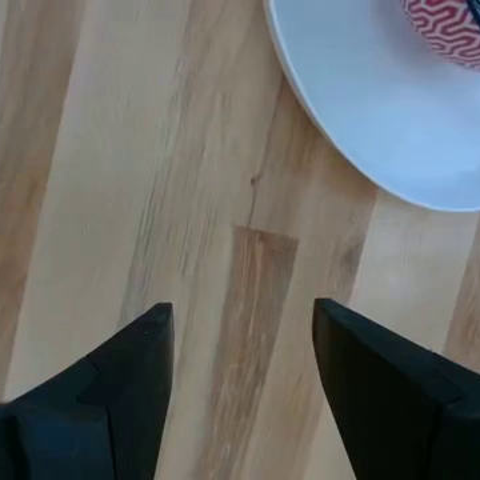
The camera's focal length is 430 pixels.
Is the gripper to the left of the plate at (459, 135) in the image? yes
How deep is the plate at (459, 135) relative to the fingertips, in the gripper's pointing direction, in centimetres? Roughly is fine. About 17 centimetres along the axis.
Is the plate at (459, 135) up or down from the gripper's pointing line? It's up in the gripper's frame.
